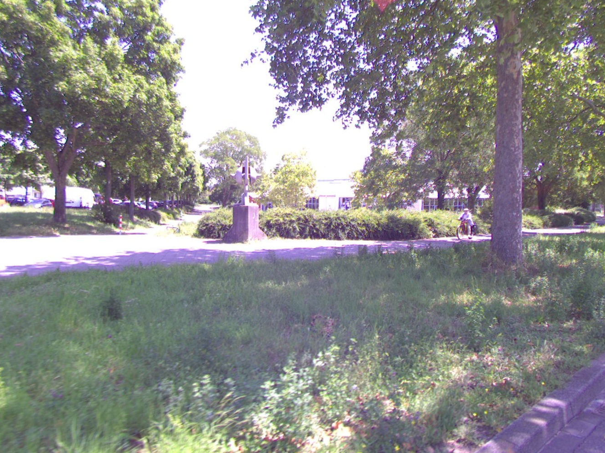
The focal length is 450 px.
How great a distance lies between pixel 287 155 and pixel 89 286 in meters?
52.1

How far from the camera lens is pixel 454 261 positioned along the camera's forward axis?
442 inches

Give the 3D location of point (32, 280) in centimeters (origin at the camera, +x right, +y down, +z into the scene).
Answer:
(-503, 98, 813)

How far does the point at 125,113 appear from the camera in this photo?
2308 cm

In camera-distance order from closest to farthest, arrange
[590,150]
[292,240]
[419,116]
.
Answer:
[419,116], [292,240], [590,150]

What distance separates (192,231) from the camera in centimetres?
2015

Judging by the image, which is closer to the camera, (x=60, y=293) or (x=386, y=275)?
(x=60, y=293)

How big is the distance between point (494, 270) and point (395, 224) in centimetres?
1163

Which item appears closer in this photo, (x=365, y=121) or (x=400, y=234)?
(x=365, y=121)

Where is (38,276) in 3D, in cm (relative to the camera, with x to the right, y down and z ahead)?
(-531, 98, 880)

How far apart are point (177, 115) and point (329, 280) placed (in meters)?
16.4

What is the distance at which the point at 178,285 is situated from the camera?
321 inches

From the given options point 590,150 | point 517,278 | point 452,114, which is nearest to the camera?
point 517,278

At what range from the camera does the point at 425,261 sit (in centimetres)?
1102

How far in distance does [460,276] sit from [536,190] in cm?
5568

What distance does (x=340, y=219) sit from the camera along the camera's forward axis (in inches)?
788

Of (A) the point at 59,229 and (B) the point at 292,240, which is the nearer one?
(B) the point at 292,240

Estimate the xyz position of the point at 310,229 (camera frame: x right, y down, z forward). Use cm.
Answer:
(34, 12, 1991)

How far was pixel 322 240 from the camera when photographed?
19031mm

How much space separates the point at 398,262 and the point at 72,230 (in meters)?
16.0

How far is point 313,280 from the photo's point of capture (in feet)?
28.2

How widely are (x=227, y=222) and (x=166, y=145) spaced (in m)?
5.32

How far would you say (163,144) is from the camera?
20.9 m
